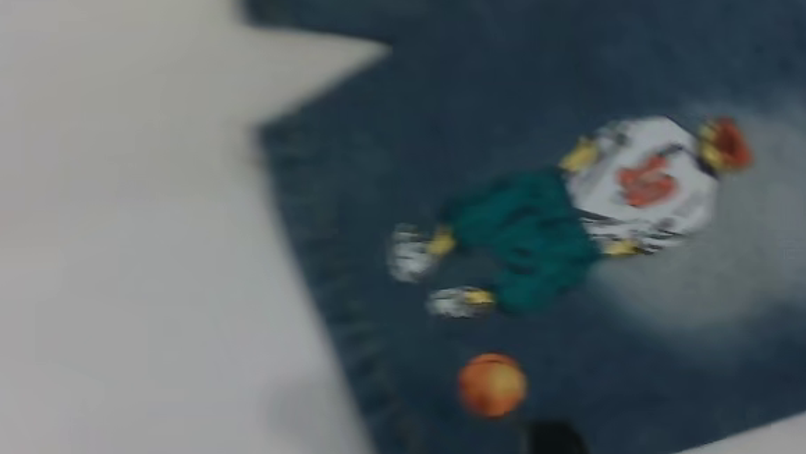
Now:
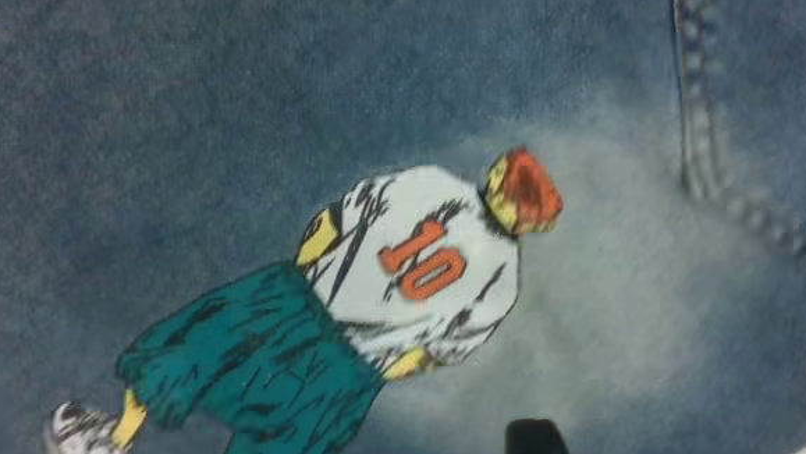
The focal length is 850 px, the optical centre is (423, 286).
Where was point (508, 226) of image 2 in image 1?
[713, 168]
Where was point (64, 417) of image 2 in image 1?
[401, 230]
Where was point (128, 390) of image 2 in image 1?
[444, 224]
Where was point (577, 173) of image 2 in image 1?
[768, 144]
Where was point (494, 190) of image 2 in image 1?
[707, 142]
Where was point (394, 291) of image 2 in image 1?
[621, 198]
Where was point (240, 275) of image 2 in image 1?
[527, 167]
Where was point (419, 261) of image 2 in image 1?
[643, 180]
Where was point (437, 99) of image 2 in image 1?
[681, 79]
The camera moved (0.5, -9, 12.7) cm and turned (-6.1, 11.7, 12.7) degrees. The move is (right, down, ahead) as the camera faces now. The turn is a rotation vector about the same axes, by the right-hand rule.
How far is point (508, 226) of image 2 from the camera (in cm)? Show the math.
In image 1: (713, 168)
Lens distortion: small
Without the rotation = (713, 168) rotated by (6.1, -11.7, -12.7) degrees = (493, 40)
Parallax in y = 40 − 226 = -186 px
Pixels from centre = 40 − 286 = -246 px
Depth = (focal length × move down − pixels from centre × move ahead) / parallax = (850 × (-9) − (-246) × 12.7) / (-186) = (-7650 − (-3124.2)) / (-186) = -4525.8 / (-186) = 24.3 cm
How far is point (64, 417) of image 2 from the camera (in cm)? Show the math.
In image 1: (401, 230)
Lens distortion: small
Without the rotation = (401, 230) rotated by (6.1, -11.7, -12.7) degrees = (201, 162)
Parallax in y = 162 − 417 = -255 px
Pixels from centre = 162 − 286 = -124 px
Depth = (focal length × move down − pixels from centre × move ahead) / parallax = (850 × (-9) − (-124) × 12.7) / (-255) = (-7650 − (-1574.8)) / (-255) = -6075.2 / (-255) = 23.8 cm
